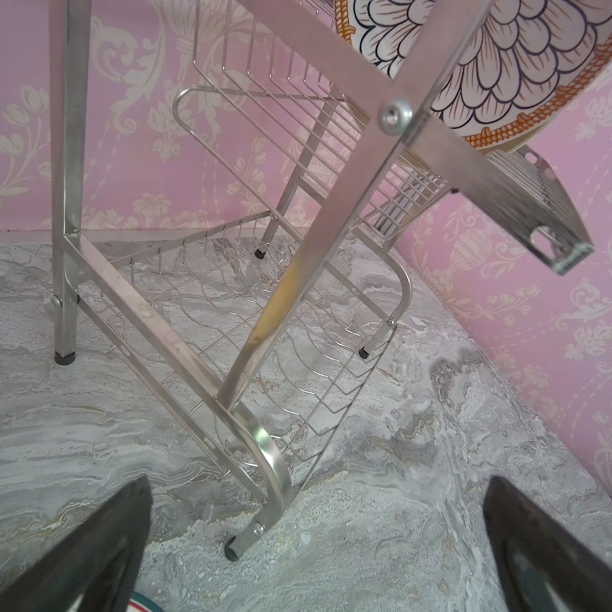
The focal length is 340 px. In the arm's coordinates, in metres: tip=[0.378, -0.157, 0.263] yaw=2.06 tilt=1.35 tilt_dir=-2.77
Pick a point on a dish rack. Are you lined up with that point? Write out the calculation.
Dish rack: at (65, 158)
Going straight down, the gripper lands: below the picture
Offset right in the picture ≈ -0.140 m
Offset up in the picture ≈ 0.165 m
Picture right, in the arm's axes = (cos(yaw), sin(yaw)) = (cos(2.06), sin(2.06)) = (-0.470, 0.883)
Picture up, in the arm's axes = (-sin(yaw), cos(yaw)) = (-0.883, -0.470)
Move = offset right · picture right + offset up · picture up = -0.140 · (-0.470, 0.883) + 0.165 · (-0.883, -0.470) = (-0.080, -0.201) m
Target = tip + move = (0.378, -0.157) + (-0.080, -0.201) = (0.298, -0.358) m
Distance to move = √((-0.080)² + (-0.201)²) = 0.216 m
Lined up (within 0.02 m)? 0.216 ≥ 0.02, so no
